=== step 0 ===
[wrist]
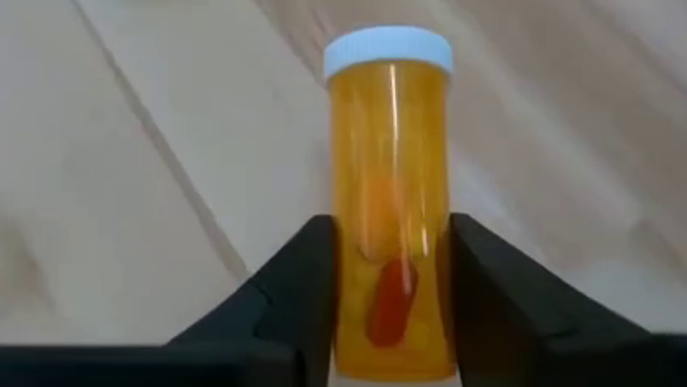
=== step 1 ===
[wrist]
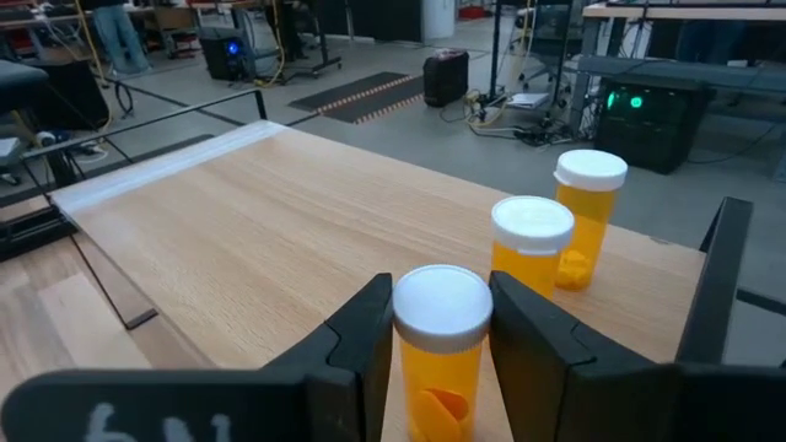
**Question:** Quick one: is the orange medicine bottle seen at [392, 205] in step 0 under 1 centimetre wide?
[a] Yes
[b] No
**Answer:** [b] No

